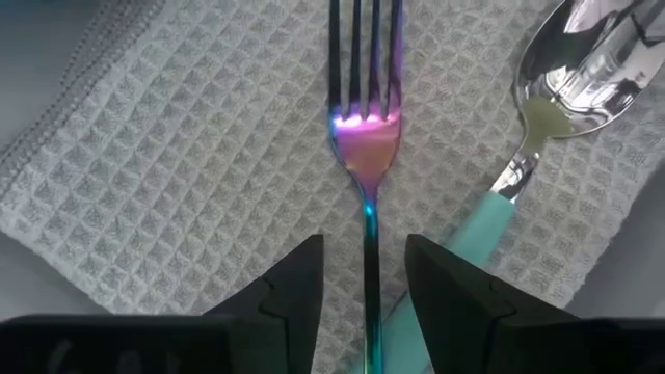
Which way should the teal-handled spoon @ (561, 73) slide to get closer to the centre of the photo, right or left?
Left
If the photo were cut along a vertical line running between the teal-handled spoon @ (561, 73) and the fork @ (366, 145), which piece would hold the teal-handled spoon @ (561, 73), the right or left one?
Right
